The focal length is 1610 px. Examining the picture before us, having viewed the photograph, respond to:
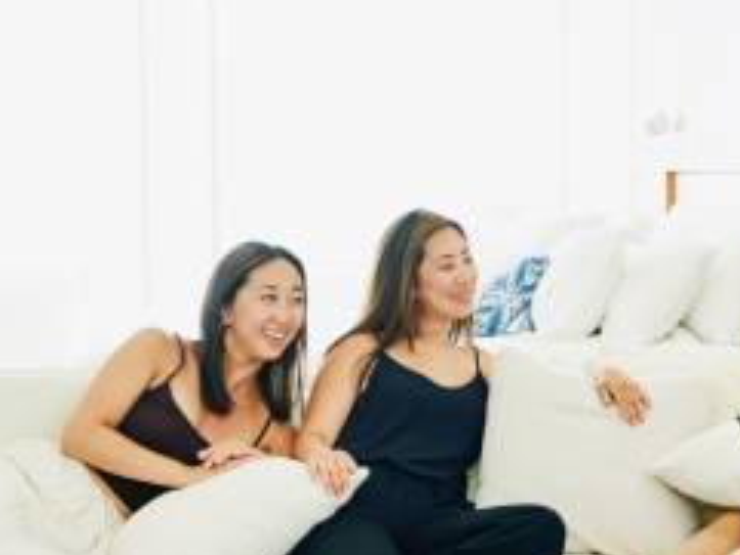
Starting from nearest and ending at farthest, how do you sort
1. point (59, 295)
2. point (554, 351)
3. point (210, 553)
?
point (210, 553) → point (554, 351) → point (59, 295)

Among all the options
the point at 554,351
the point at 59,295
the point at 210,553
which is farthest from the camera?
the point at 59,295

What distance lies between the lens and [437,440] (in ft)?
10.4

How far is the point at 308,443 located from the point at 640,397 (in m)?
0.65

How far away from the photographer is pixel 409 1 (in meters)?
7.78

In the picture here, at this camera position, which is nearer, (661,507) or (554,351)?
(661,507)

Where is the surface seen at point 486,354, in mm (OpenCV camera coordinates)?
(237, 156, 3280)

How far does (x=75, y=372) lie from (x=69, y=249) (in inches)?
178

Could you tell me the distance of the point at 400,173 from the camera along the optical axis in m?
7.77

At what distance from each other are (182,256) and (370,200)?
91cm

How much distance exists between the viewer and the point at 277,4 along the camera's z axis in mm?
7729

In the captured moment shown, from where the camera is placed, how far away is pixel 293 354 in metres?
3.18

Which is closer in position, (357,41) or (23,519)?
(23,519)

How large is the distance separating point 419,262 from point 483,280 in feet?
10.0

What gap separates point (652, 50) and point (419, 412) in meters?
4.22

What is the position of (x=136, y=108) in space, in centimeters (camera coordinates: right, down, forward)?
(-107, -78, 771)

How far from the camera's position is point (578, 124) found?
25.6ft

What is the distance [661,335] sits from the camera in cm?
496

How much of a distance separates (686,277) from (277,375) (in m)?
2.15

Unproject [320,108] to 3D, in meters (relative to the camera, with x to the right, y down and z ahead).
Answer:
(-0.23, -0.80, 7.75)

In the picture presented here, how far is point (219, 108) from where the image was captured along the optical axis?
7.70 meters

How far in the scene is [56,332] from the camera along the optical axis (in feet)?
23.7

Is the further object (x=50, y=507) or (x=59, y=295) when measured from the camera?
(x=59, y=295)
